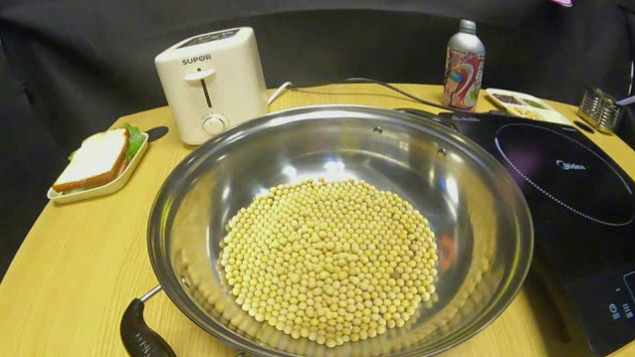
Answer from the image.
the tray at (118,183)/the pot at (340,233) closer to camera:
the pot
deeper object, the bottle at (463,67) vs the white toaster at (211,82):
the bottle
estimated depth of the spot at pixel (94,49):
513 millimeters
